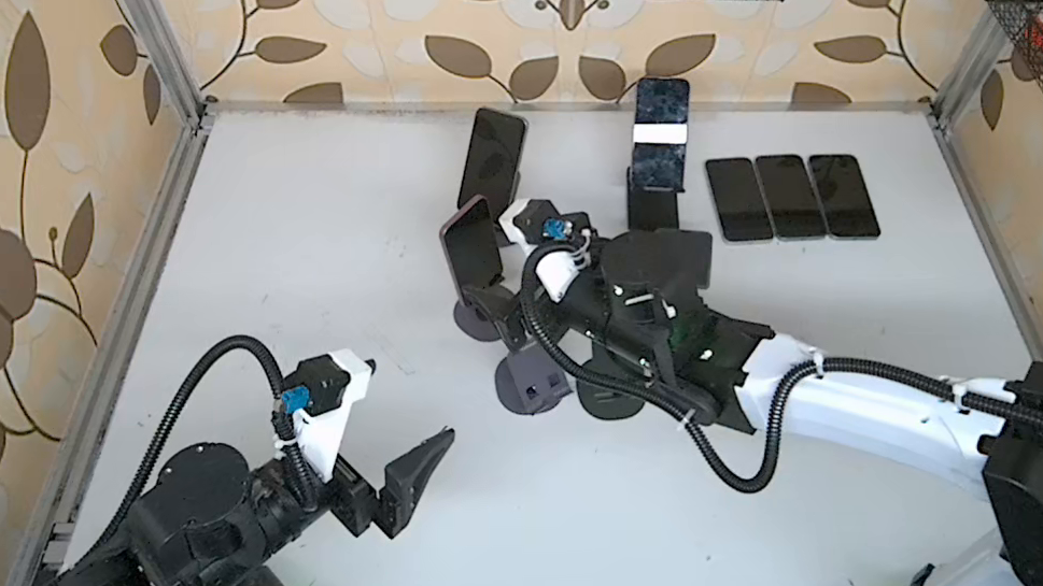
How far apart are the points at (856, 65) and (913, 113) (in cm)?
12.9
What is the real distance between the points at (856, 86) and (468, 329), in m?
0.72
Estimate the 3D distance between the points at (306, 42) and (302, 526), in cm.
77.5
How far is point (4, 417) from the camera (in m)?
0.84
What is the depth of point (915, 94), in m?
1.24
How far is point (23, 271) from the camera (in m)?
0.89
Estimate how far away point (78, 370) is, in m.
0.99
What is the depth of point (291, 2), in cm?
112.3
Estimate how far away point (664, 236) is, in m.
0.94
